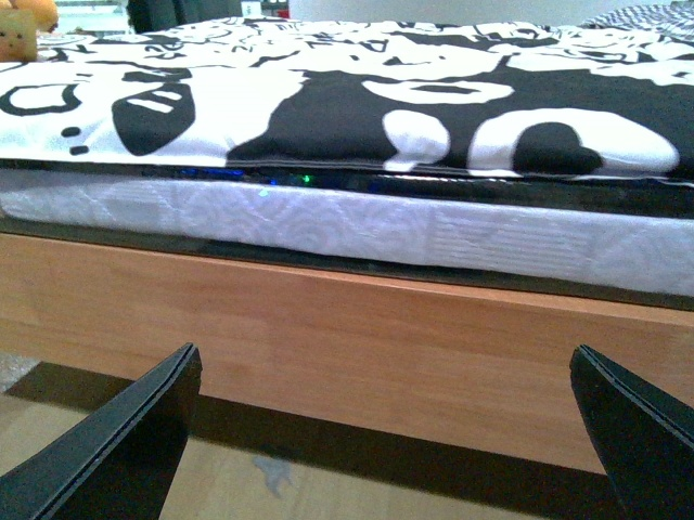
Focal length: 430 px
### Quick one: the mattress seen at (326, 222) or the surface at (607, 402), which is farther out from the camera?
The mattress seen at (326, 222)

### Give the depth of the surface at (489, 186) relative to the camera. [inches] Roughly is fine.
Approximately 10 in

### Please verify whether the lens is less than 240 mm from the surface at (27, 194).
Nope

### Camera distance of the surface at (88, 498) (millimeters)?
Approximately 61 mm

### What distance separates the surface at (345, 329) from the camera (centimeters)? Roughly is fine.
Approximately 33 cm

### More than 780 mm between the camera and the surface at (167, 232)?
Nope

